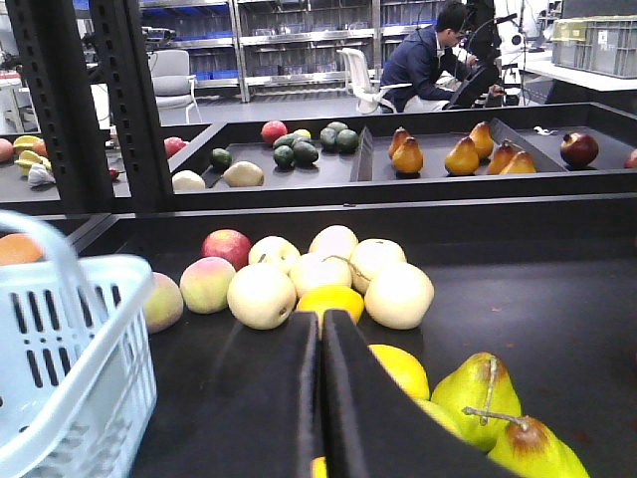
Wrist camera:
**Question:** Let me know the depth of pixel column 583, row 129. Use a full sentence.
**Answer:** The camera is separated from pixel column 583, row 129 by 148.6 cm.

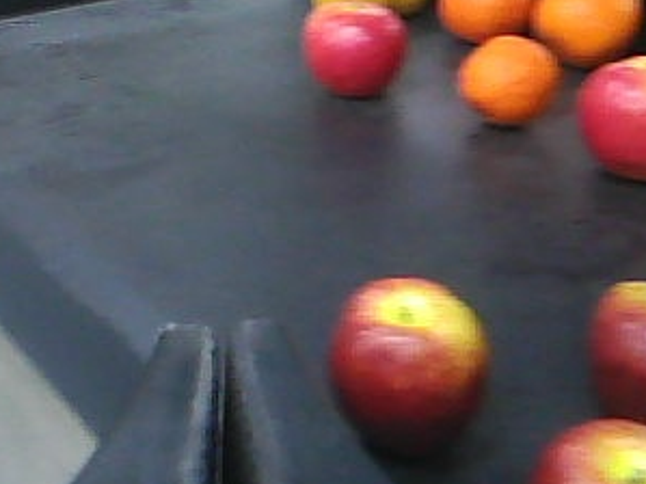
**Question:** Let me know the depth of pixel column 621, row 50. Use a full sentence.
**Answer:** The camera is separated from pixel column 621, row 50 by 105.4 cm.

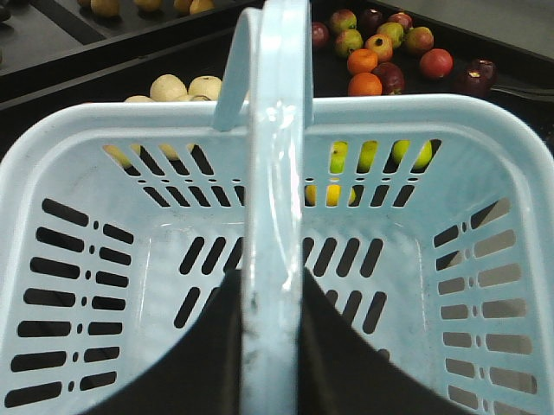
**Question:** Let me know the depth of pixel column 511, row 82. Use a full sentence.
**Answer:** The camera is separated from pixel column 511, row 82 by 106.9 cm.

